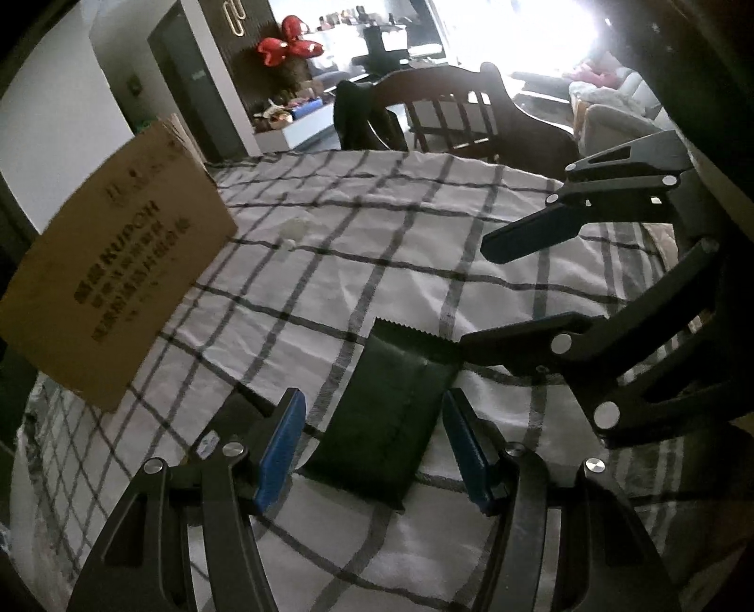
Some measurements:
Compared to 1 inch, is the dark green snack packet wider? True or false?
True.

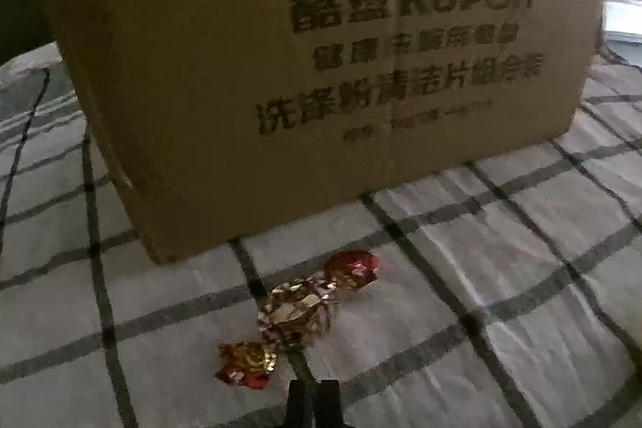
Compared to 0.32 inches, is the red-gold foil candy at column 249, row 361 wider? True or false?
True.

